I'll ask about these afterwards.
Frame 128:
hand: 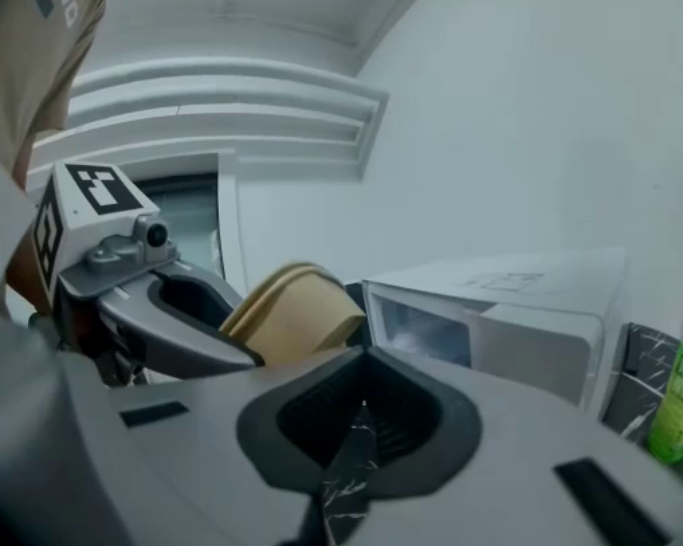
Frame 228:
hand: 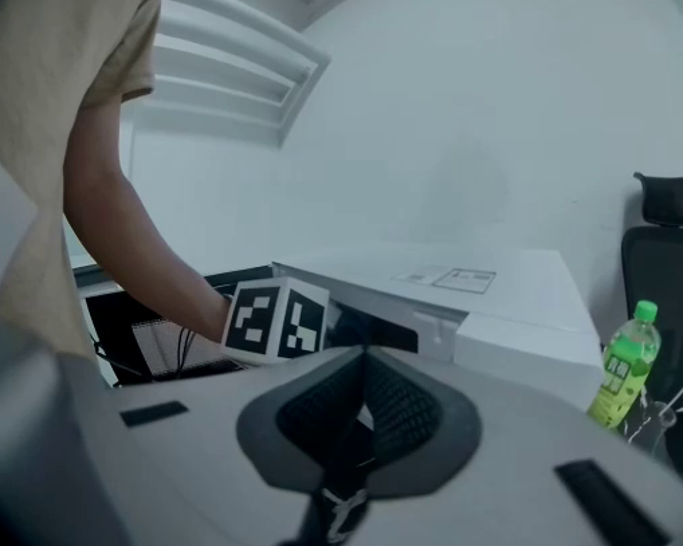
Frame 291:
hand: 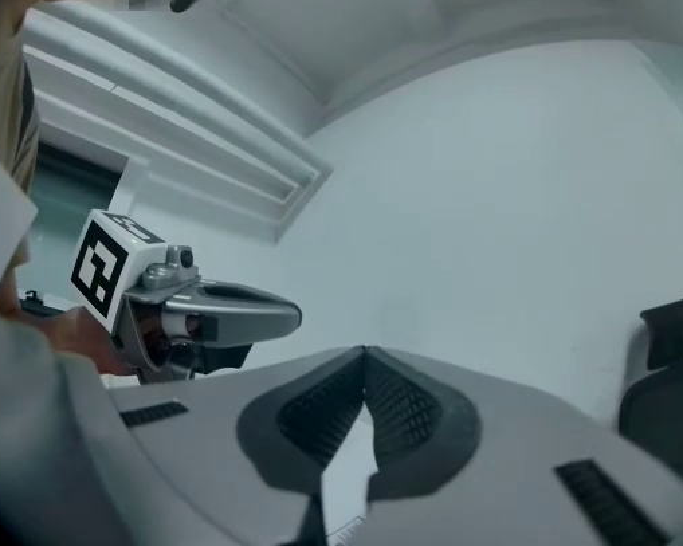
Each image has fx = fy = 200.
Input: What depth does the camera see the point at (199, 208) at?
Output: 105.8 centimetres
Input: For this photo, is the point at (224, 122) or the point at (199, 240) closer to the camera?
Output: the point at (224, 122)
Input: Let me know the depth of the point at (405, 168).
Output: 81.4 centimetres
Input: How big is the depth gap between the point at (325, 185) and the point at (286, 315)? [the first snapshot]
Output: 126.3 centimetres
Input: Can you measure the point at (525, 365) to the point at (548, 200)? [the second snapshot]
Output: 73.1 centimetres
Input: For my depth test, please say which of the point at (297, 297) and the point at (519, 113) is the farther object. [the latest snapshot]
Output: the point at (297, 297)
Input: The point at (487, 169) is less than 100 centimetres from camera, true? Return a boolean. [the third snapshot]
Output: true
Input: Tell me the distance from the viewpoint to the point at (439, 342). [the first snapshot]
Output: 46.4 centimetres
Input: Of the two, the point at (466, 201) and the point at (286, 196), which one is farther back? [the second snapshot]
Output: the point at (286, 196)
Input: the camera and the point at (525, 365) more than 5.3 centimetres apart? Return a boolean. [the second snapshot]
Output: true
